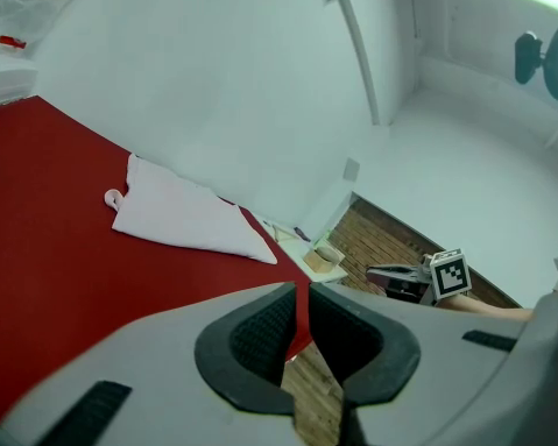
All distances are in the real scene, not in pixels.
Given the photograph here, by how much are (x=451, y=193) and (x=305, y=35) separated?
1639mm

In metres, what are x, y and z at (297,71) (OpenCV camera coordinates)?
(0.083, -0.802, 0.732)

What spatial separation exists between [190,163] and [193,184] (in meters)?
0.099

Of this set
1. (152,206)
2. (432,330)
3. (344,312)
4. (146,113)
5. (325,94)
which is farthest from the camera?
(325,94)

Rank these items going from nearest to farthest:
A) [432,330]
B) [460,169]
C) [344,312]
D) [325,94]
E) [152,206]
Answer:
[432,330] < [344,312] < [152,206] < [325,94] < [460,169]

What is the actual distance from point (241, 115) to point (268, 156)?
0.302 meters

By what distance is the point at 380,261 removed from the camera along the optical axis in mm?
1479

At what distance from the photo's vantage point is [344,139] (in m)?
1.315

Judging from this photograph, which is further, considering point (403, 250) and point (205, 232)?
point (403, 250)

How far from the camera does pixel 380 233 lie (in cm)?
153.2

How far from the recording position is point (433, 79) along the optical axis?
111.6 cm

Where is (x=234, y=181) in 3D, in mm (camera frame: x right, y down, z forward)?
(-250, -231, 960)

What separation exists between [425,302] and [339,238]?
1542 mm

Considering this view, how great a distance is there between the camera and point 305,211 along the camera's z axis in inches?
63.19

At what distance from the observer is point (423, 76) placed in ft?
3.860

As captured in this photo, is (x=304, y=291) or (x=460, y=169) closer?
(x=304, y=291)

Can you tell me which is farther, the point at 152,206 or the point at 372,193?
the point at 372,193

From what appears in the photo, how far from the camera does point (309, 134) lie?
106.6 centimetres

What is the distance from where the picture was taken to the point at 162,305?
25.0 cm

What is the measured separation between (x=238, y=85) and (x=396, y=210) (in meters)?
1.512

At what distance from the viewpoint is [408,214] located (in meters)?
1.297

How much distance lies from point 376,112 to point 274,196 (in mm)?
1233

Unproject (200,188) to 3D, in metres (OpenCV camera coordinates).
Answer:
(-0.376, -0.160, 0.807)
